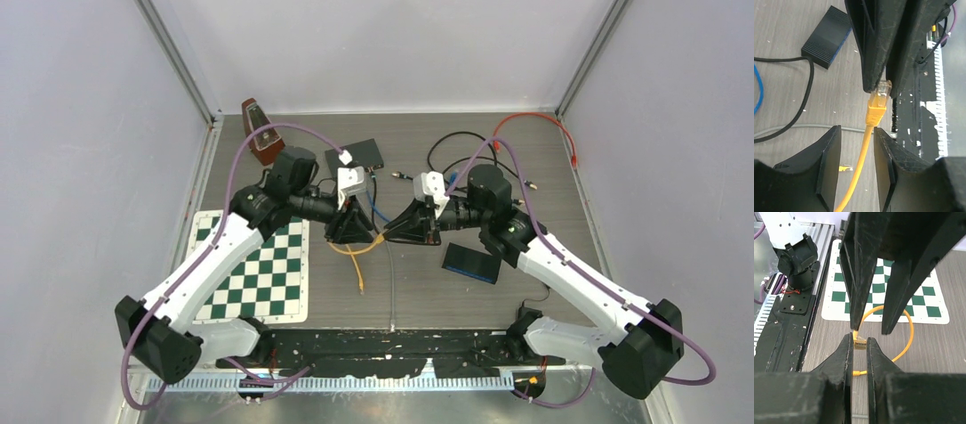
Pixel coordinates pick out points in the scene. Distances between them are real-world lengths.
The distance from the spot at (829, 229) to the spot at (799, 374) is 753 mm.
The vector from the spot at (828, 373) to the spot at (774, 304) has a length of 474 mm.
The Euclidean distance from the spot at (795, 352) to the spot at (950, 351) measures 360 mm.
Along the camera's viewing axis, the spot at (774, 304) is 499 mm out.
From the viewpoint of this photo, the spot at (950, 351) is 448 mm away.
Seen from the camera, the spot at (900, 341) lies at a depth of 459 mm.
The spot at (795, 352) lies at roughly 432 mm from the camera.
